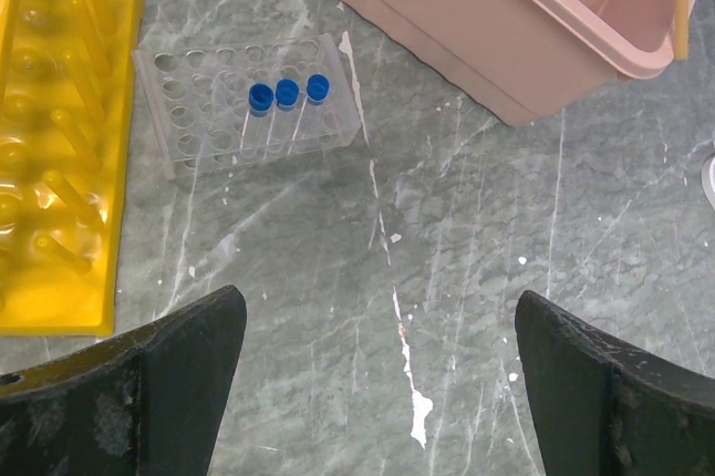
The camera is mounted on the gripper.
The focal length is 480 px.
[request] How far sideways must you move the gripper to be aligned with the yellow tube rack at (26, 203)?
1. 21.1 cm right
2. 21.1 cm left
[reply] 2. 21.1 cm left
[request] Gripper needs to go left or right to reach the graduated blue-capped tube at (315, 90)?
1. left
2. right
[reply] 1. left
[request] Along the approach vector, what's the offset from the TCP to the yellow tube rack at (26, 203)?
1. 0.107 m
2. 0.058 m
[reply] 1. 0.107 m
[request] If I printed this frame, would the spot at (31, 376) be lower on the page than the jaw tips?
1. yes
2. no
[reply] 1. yes
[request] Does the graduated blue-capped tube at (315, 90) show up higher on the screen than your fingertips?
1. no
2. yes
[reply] 2. yes
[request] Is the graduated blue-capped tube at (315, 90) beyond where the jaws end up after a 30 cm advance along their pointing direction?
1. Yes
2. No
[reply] 2. No
